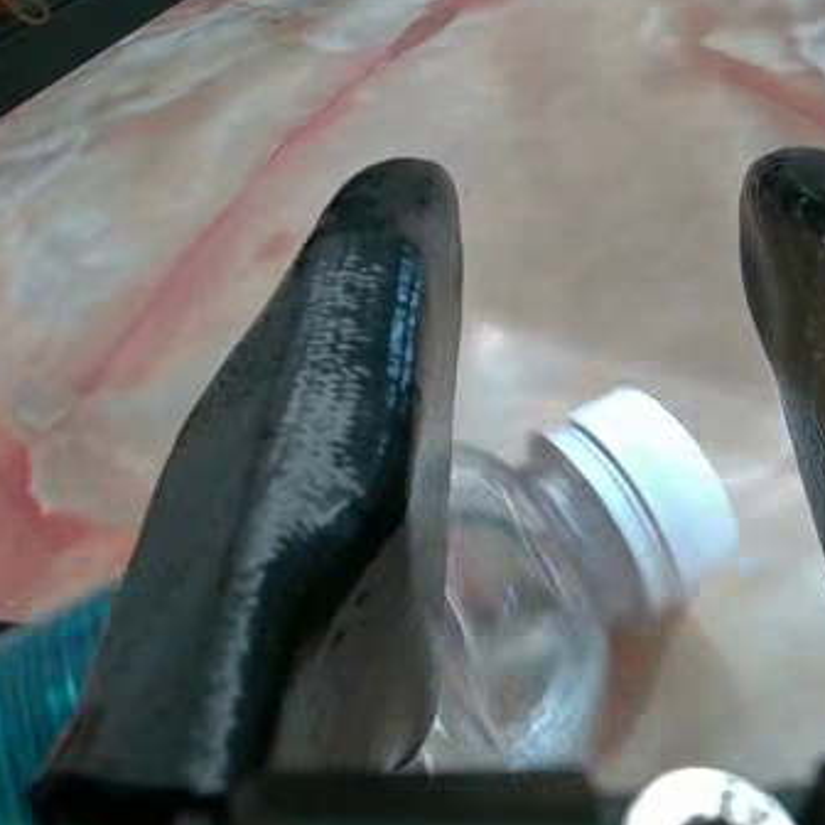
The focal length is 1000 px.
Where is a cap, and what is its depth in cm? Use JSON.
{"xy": [637, 455], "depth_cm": 14.0}
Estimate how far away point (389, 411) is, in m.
0.060
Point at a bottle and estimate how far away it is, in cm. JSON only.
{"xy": [583, 541], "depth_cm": 14.0}
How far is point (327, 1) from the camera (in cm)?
40.3
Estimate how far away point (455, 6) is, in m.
0.366
